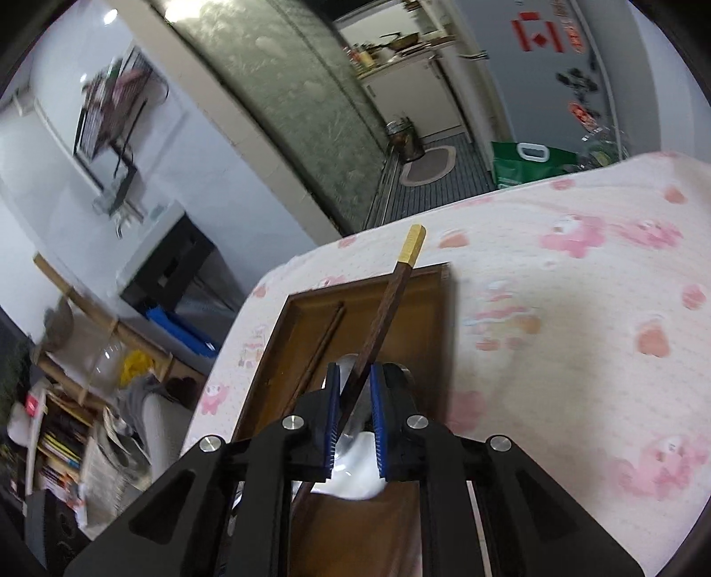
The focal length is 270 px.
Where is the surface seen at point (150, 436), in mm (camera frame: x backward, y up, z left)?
(-498, -360, 536)

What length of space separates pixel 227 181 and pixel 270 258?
1.098 ft

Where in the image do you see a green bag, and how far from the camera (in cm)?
(525, 164), 60.9 cm

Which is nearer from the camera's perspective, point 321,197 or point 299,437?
point 299,437

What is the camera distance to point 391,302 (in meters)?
0.126

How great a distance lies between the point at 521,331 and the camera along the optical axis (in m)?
0.166

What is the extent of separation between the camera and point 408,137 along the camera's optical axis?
1.662m

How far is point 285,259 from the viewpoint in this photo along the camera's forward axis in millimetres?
943

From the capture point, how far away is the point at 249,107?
694mm

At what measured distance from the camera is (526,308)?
17.3 cm

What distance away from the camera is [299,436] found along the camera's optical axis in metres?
0.073

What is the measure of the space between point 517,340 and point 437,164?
173.1 centimetres

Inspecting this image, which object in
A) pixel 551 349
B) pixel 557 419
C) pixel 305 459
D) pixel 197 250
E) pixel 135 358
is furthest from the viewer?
pixel 135 358

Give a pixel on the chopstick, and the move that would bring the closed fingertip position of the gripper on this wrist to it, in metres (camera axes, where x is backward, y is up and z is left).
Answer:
(382, 329), offset (0.004, 0.023, -0.012)

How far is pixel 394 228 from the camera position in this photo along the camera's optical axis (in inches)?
12.64

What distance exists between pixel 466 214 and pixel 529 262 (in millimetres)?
100

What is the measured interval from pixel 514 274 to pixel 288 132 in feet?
3.172

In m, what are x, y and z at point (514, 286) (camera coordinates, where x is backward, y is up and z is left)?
(-0.189, 0.010, -0.127)

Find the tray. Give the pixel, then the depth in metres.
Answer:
[276, 351], 0.266 metres

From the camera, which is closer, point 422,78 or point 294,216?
point 294,216
